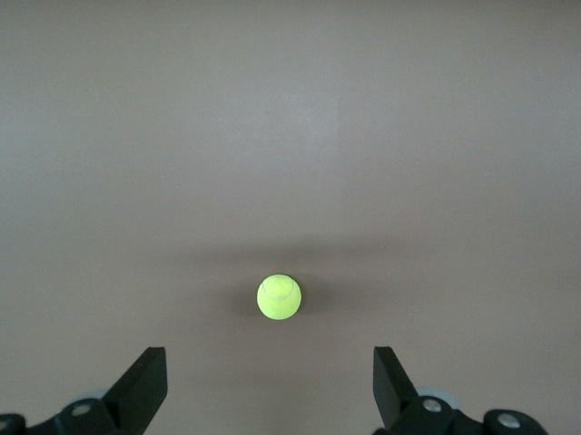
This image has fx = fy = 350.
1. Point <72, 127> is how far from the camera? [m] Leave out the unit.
0.523
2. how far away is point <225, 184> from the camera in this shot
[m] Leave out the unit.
0.532
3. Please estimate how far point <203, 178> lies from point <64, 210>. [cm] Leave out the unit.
22.6
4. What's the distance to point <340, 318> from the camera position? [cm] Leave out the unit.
56.0
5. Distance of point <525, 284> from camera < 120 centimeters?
yes
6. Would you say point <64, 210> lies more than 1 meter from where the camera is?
no
